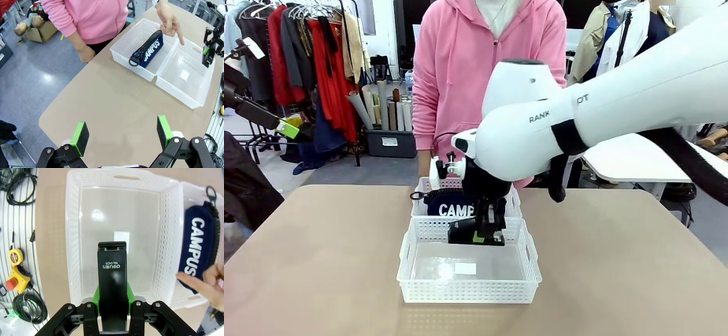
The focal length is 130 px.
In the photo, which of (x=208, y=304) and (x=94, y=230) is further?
(x=208, y=304)

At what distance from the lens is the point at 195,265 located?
27.7 centimetres

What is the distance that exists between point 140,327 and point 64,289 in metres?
0.272

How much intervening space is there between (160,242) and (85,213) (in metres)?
0.186

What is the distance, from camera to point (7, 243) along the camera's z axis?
38.1 cm

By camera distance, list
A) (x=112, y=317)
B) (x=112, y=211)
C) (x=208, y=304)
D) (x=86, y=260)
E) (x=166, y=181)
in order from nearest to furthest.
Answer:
(x=112, y=317) < (x=166, y=181) < (x=112, y=211) < (x=86, y=260) < (x=208, y=304)

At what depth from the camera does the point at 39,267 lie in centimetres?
28.5

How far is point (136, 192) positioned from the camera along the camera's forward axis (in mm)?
263

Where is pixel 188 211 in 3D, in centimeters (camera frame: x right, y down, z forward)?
(19.7, -11.0, 27.3)

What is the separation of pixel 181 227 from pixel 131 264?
145 mm

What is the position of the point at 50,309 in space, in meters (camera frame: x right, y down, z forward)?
(-0.179, 0.159, 0.316)

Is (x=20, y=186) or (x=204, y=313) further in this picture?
(x=204, y=313)

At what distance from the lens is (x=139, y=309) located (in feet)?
0.315

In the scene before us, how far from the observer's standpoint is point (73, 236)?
23.1 centimetres

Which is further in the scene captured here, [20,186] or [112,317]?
[20,186]

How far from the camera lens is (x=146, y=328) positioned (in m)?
0.368

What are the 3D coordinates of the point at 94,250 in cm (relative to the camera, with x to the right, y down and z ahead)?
(-4.1, -1.0, 28.8)

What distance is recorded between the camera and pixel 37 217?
0.842 feet

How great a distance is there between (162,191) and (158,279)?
212 mm

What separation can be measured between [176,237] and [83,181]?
219 millimetres

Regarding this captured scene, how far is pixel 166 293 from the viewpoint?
0.268 m

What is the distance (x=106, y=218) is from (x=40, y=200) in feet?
0.535

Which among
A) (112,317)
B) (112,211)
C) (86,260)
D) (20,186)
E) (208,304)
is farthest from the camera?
(208,304)
